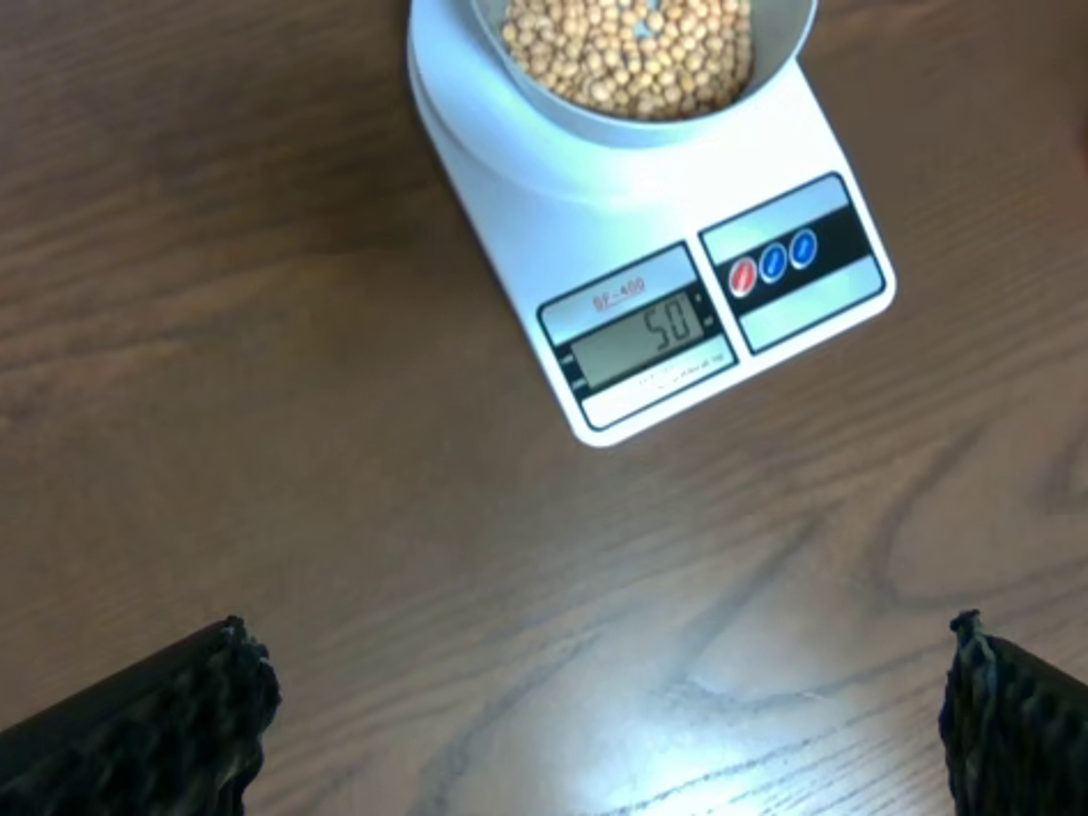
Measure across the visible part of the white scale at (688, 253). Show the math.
Physical size ≈ 15.0 cm
Edge pixels: (481, 238), (804, 81)
Size in pixels = √((804 − 481)² + (238 − 81)²) = 359 px
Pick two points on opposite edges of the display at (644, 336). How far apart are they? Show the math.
Physical size ≈ 5.2 cm
Edge pixels: (581, 366), (696, 312)
Size in pixels = √((696 − 581)² + (366 − 312)²) = 127 px
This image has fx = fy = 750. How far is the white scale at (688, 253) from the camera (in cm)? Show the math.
Distance = focal length × physical size / size in pixels = 750 × 15.0 / 359 = 31.3 cm
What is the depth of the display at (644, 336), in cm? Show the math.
Distance = focal length × physical size / size in pixels = 750 × 5.2 / 127 = 30.7 cm
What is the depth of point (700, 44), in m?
0.277
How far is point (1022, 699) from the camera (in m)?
0.085
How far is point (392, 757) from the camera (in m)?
0.297
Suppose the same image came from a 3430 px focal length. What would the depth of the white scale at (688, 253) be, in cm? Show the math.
Distance = focal length × physical size / size in pixels = 3430 × 15.0 / 359 = 143.3 cm
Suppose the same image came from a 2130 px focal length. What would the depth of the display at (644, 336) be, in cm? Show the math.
Distance = focal length × physical size / size in pixels = 2130 × 5.2 / 127 = 87.2 cm
